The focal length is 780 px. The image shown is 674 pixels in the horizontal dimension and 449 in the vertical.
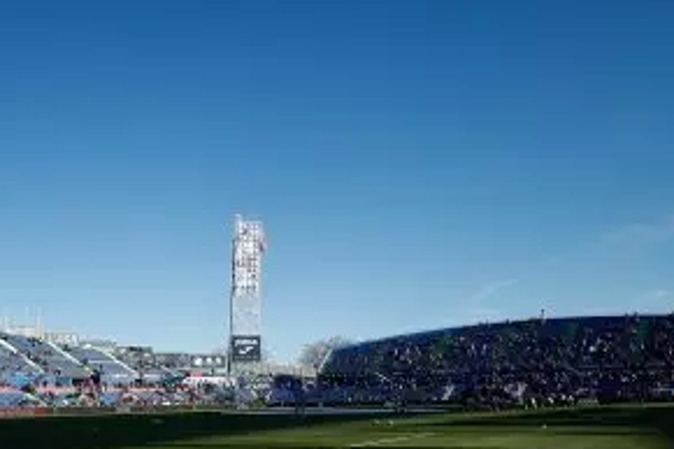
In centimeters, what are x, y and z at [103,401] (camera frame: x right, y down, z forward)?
(-2178, 1638, 7010)

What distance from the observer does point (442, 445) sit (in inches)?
790

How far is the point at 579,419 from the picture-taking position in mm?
34709

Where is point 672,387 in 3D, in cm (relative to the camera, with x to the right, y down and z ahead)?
(3127, 1550, 7966)

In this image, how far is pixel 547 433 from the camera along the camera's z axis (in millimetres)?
24867

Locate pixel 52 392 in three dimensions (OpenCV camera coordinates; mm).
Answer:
(-26130, 15340, 68604)

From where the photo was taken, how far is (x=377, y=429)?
29.7m

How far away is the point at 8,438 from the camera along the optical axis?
23707 millimetres

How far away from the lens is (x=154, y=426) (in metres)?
32.2

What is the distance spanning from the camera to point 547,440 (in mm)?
21539

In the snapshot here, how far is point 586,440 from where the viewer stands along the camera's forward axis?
2120 centimetres

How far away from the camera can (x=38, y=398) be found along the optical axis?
64118 millimetres
